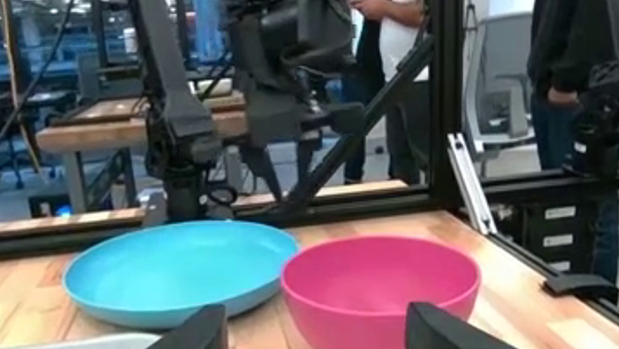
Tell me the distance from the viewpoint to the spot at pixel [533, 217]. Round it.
88 centimeters
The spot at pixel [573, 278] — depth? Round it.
56 centimeters
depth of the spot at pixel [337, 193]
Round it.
89 centimeters
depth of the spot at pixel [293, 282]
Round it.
46 centimeters
